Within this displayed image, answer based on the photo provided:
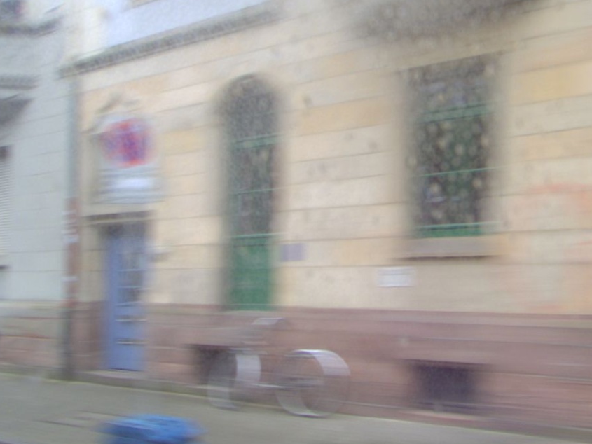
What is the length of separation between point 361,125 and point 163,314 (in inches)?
150

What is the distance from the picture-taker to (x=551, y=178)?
6.29 meters

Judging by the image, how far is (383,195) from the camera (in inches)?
294

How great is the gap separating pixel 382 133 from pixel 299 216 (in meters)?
1.43

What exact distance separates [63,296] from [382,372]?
235 inches

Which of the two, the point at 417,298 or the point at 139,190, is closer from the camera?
the point at 139,190

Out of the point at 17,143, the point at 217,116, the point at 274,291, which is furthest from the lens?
the point at 17,143

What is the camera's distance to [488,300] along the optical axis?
259 inches

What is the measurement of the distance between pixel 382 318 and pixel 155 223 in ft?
12.9

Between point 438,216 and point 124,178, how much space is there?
5.92 m

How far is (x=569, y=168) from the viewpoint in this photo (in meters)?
6.17

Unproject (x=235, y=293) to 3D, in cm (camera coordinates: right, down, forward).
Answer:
(-77, 90, 911)

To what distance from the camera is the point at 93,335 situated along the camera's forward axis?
1070 cm

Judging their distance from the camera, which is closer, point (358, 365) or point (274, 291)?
point (358, 365)

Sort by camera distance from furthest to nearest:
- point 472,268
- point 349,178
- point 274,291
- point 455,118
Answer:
point 274,291
point 349,178
point 455,118
point 472,268

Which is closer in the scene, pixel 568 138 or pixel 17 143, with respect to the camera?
pixel 568 138

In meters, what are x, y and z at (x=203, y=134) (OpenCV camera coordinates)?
(-1.18, -1.10, 9.36)

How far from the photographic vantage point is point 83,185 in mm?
10952

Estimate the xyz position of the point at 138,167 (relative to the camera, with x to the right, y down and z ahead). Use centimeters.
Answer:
(-137, -45, 637)

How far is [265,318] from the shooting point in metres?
8.35

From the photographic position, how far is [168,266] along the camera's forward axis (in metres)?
9.64

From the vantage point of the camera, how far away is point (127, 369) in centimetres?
1050

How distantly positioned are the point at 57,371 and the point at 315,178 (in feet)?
18.3
